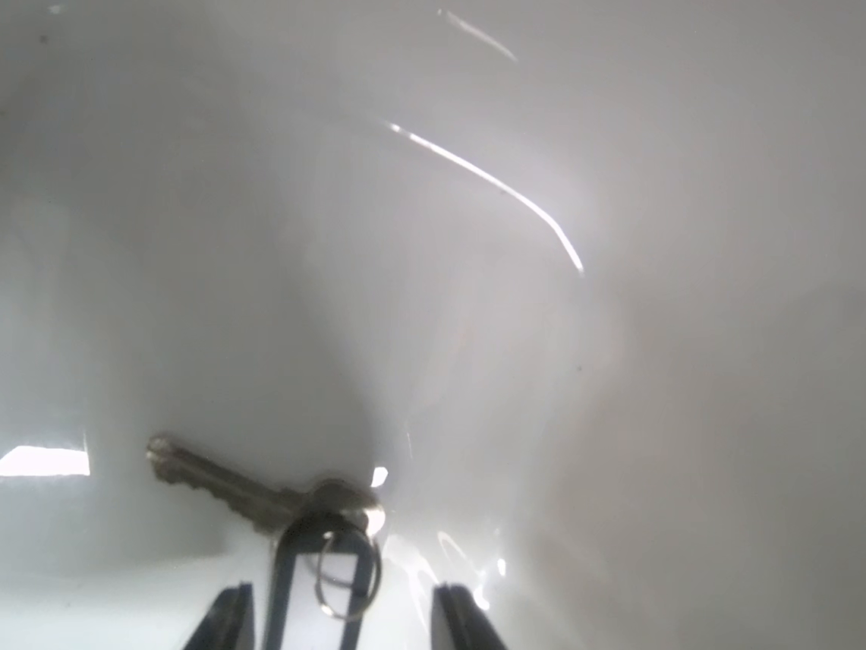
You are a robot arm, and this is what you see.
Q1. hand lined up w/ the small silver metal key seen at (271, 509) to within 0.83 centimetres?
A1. no

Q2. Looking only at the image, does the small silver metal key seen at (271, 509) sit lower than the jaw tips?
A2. no

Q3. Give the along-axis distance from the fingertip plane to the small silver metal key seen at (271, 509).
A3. about 19 millimetres

